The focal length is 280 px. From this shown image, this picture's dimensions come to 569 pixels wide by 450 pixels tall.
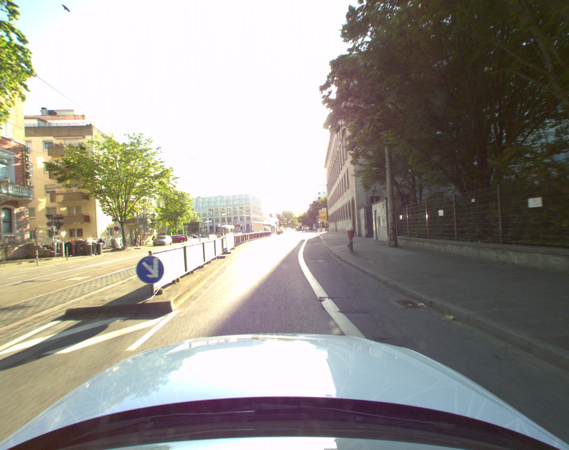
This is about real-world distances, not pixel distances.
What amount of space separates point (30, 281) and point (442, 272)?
13.8 meters

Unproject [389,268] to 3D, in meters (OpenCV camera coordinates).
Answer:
(3.29, 1.37, 8.95)

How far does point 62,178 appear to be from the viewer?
92.7 feet

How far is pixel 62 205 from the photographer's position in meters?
33.3

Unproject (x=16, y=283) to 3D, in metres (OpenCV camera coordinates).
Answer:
(-9.35, 2.02, 9.18)

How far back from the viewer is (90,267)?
13460 millimetres

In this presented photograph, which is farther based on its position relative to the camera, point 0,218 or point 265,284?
point 0,218

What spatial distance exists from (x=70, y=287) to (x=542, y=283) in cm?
1176

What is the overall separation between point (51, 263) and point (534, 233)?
964 inches

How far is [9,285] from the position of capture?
8937 millimetres

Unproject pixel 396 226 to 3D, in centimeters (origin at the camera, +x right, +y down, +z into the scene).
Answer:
(754, 9, 1919)

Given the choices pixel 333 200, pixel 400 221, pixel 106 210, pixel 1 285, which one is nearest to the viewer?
pixel 1 285

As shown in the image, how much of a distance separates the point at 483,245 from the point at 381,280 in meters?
4.26

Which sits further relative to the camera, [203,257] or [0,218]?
[0,218]

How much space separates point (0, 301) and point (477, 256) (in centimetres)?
1391

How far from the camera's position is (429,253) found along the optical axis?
37.6ft

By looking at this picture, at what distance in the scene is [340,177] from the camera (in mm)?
46905

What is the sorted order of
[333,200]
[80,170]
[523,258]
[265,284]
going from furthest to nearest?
[333,200]
[80,170]
[523,258]
[265,284]

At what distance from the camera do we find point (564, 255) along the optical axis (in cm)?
685

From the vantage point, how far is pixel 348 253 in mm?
14205

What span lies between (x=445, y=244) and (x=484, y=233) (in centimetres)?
153

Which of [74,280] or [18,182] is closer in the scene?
[74,280]

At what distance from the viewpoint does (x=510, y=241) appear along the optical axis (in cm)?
930
